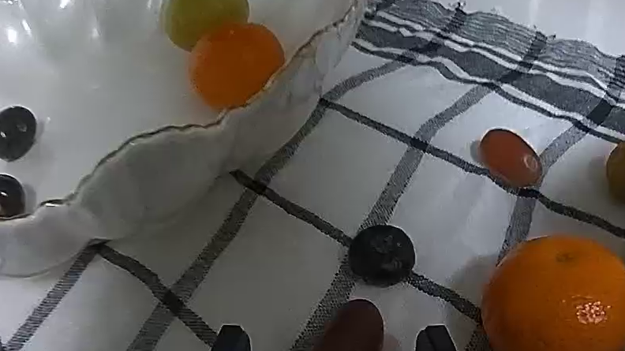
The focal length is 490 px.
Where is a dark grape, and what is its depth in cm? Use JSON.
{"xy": [379, 255], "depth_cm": 15.7}
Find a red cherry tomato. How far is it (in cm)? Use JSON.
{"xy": [510, 158], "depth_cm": 18.5}
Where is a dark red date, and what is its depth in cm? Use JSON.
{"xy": [346, 349], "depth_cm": 13.5}
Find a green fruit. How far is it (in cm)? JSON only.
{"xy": [206, 8], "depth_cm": 23.5}
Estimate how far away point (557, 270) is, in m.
0.119
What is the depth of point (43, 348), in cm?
15.3
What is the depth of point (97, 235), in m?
0.139
